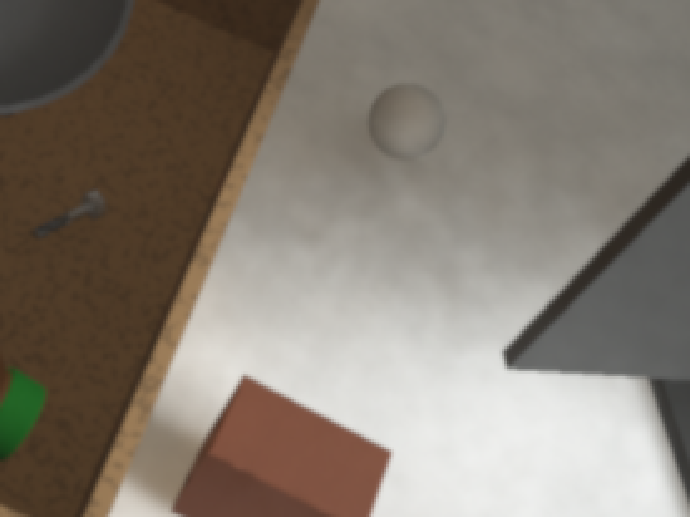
camera-to-ball at (407, 121) minus camera-to-box at (282, 483)? -> 0.179 m
Between the ball at (407, 121) and the box at (282, 483), what's the distance? -> 0.249 m
what depth is the spot at (199, 473) at -> 0.479 m
Let me know the depth of the spot at (646, 159). -> 0.756 m
